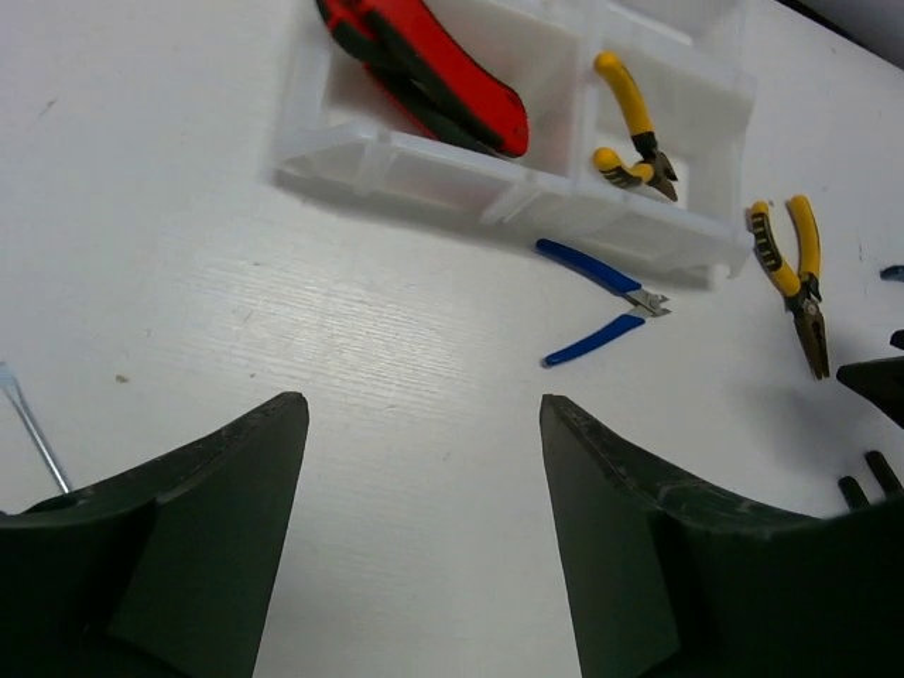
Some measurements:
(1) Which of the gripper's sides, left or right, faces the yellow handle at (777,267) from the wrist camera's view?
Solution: Right
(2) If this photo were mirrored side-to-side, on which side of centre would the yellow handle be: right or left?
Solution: Left
